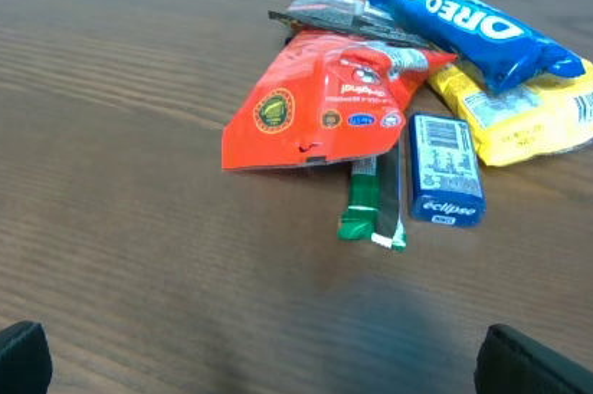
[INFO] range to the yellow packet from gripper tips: 286 millimetres
